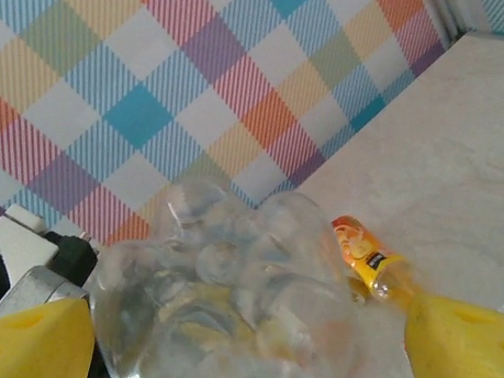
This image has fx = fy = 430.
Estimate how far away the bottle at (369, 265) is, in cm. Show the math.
Actual size: about 5.1 cm
Edge pixels: (360, 278), (385, 247)
Apparent size = sqrt((385 - 360)^2 + (278 - 247)^2) = 40 px
Depth = focal length * actual size / apparent size = 430 * 5.1 / 40 = 54.8 cm
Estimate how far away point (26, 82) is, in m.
0.663
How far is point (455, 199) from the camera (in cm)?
60.8
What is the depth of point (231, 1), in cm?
72.6
